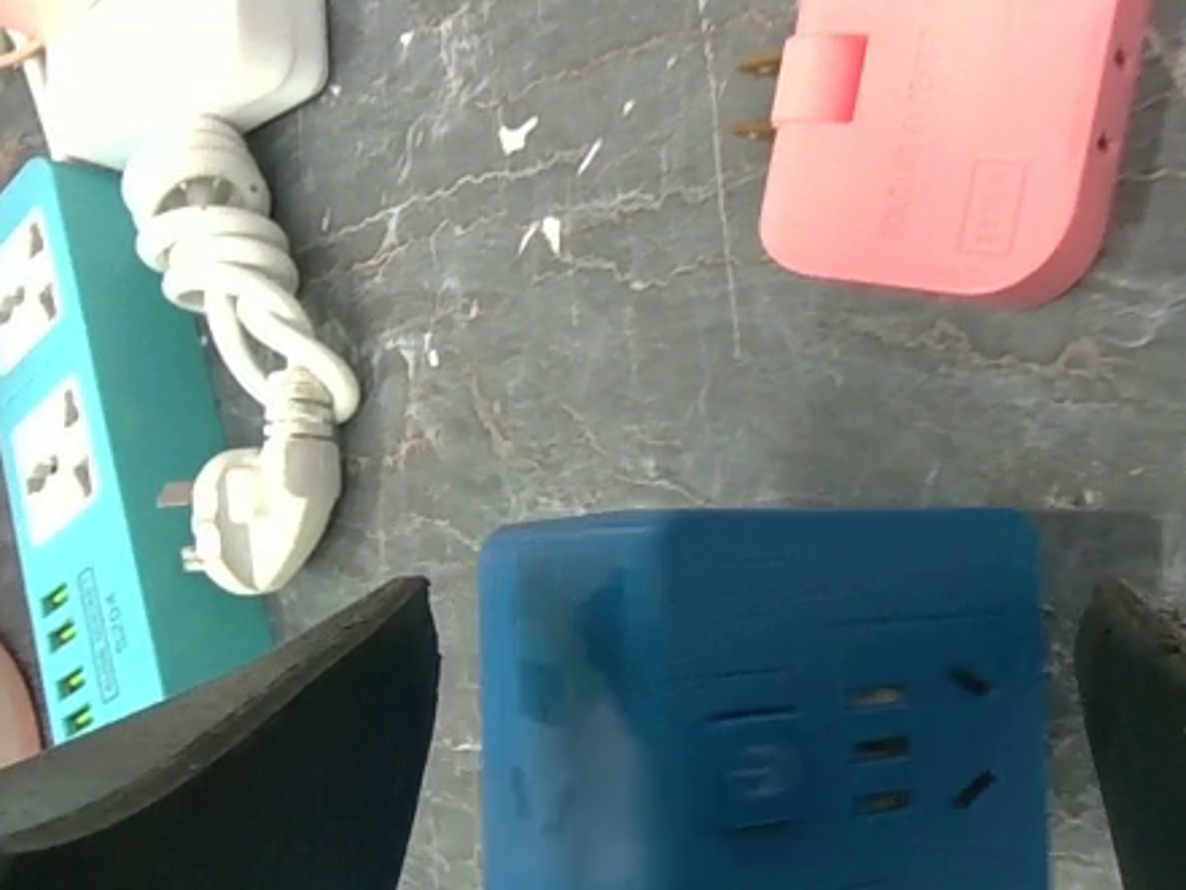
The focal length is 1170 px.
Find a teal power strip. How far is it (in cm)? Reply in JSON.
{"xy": [106, 410], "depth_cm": 27.6}
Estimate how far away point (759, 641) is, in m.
0.135
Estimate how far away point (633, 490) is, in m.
0.227
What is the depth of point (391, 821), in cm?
13.0
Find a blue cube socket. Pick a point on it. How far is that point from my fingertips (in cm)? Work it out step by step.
Where the fingertips would meet: pixel (756, 600), depth ~ 15.0 cm
Blue cube socket: pixel (770, 834), depth ~ 13.4 cm
Ahead = object depth - fingertip depth = 13.4 - 15.0 = -1.6 cm
Right of the fingertips ~ 0.2 cm
Down from the fingertips ~ 2.5 cm
Straight-line distance = sqrt(ahead**2 + right**2 + down**2) = sqrt((-1.6)**2 + 0.2**2 + 2.5**2) = 3.0 cm
